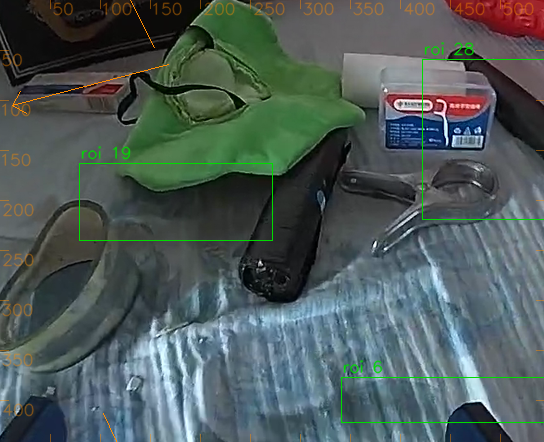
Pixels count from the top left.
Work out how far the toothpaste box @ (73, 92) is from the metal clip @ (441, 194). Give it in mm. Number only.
345

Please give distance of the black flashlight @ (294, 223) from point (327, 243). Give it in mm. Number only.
31

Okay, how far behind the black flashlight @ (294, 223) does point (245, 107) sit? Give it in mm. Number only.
60

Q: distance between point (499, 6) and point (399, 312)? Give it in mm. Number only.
385

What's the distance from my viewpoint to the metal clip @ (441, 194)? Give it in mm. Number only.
309

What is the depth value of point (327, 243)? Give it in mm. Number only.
316

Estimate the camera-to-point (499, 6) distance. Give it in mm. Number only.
467

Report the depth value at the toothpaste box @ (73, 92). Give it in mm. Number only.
447

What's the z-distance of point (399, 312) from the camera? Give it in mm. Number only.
276

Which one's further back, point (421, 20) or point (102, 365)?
point (421, 20)

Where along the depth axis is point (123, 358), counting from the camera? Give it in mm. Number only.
270

